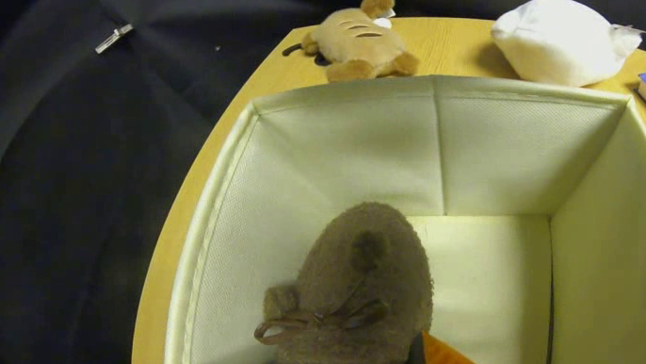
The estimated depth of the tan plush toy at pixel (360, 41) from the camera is 0.363 meters.
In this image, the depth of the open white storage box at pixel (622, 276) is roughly 0.086 meters.
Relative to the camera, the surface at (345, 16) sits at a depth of 0.424 meters.
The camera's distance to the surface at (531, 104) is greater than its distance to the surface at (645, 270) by 0.047 meters.
